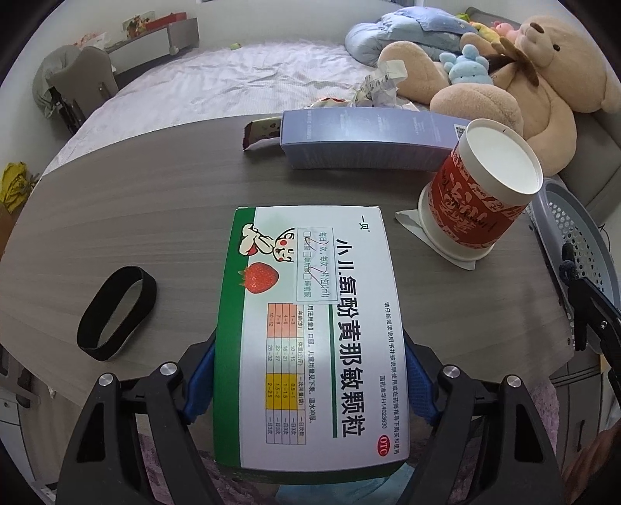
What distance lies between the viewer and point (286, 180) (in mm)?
181

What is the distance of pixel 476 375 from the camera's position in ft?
0.37

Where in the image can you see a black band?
[117, 311]

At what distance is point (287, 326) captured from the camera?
0.09m

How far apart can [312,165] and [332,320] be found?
0.434 ft

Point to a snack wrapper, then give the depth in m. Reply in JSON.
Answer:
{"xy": [260, 132], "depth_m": 0.174}

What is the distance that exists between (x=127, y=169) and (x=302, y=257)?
236mm

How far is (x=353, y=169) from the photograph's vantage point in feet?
0.63

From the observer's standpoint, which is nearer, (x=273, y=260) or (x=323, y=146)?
(x=273, y=260)

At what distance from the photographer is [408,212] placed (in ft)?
0.54

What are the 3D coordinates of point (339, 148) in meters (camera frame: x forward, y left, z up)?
(0.149, -0.020, 0.076)

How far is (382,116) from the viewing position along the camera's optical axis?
0.14 metres

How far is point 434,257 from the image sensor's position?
0.501ft

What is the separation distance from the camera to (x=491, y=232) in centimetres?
11.2

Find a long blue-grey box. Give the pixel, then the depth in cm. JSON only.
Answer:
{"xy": [369, 140], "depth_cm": 13.7}

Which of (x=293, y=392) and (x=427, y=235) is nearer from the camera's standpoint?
(x=293, y=392)

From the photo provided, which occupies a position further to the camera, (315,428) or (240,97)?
(240,97)

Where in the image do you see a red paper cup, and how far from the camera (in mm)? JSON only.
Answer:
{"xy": [477, 202], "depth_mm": 100}

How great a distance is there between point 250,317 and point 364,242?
0.06 metres

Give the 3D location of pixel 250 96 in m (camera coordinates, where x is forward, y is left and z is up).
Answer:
(0.469, 0.148, 0.399)

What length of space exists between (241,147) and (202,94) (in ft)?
1.68
